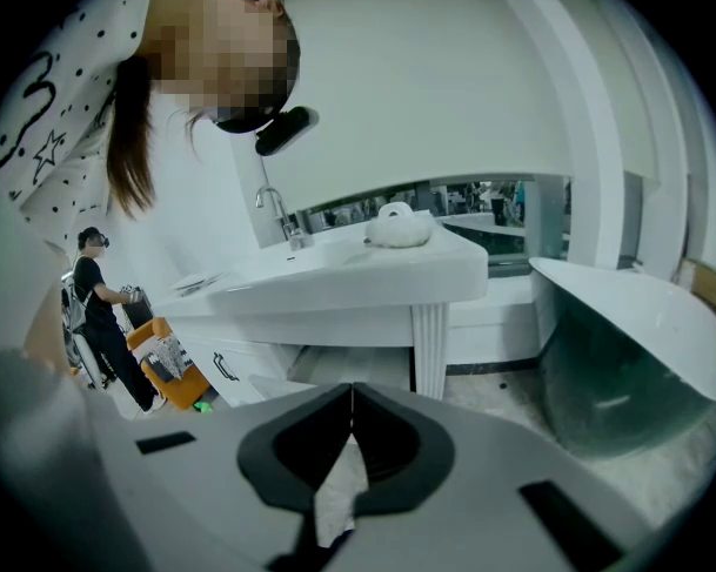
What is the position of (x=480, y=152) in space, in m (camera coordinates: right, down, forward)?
(0.516, -0.567, 0.558)

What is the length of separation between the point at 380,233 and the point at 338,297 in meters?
0.23

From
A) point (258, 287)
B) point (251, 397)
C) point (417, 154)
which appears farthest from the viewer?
point (417, 154)

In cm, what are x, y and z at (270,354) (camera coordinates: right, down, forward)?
(-19.3, 15.1, 35.2)

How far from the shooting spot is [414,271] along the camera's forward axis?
0.521 ft

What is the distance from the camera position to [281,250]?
72.6 cm

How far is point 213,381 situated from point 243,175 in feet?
3.29

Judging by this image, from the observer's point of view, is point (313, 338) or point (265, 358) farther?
point (265, 358)

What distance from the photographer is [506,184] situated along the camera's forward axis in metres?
0.86

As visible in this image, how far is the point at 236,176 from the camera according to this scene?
2.219 feet

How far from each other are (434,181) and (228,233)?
1.08 meters

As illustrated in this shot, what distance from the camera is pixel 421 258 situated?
15.6 cm

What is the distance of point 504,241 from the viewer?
1138 millimetres

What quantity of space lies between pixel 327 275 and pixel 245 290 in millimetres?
139

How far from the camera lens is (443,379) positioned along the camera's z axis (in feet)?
0.85

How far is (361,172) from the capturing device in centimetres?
72.5

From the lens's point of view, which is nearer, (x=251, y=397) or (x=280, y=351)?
(x=280, y=351)

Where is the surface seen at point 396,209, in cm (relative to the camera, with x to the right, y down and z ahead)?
(8.4, -16.5, 36.0)

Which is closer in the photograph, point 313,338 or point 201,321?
point 313,338

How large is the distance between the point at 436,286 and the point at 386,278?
0.05 m

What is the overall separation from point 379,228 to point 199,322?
55.2 cm

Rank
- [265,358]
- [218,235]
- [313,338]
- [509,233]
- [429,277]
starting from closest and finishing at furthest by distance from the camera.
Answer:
[429,277] → [313,338] → [265,358] → [218,235] → [509,233]

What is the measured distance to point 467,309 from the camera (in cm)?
68.1
